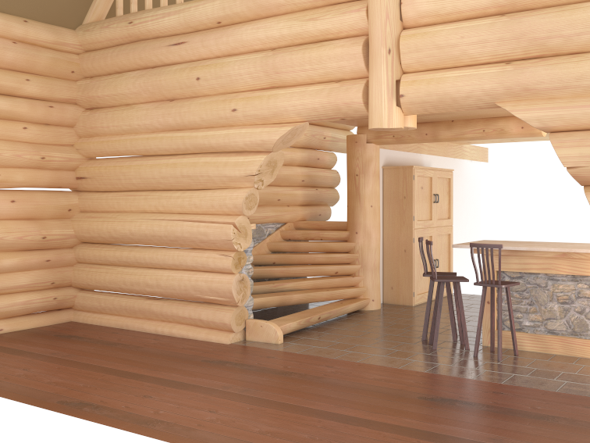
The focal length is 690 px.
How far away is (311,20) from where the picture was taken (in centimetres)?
806

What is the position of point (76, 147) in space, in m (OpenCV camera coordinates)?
(-3.32, -1.13, 10.48)

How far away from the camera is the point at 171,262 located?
937 centimetres

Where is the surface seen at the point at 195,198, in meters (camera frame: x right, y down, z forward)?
(-1.33, -0.31, 9.22)

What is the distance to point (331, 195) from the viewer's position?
13.0 metres

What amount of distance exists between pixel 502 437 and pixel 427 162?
353 inches

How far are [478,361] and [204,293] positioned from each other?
138 inches

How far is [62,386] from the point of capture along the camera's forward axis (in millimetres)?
6817

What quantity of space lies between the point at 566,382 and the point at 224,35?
18.6 ft

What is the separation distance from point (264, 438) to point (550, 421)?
2.36 meters

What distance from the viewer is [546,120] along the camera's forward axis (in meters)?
6.59

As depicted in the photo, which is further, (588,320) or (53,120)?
(53,120)

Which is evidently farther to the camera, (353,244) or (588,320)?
(353,244)

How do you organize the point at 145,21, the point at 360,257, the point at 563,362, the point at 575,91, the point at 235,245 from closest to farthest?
the point at 575,91 → the point at 563,362 → the point at 235,245 → the point at 145,21 → the point at 360,257

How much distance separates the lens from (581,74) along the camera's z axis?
20.8 feet

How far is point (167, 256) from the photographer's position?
30.9 ft

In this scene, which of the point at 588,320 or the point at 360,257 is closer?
the point at 588,320

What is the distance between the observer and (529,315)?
8413 mm

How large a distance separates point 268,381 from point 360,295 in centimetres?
467

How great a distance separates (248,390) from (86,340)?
3308mm

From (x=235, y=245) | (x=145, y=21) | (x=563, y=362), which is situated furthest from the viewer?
(x=145, y=21)

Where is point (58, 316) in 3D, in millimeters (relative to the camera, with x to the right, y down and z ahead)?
(-3523, 1415, 10315)

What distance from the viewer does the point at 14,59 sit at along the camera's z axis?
950 centimetres
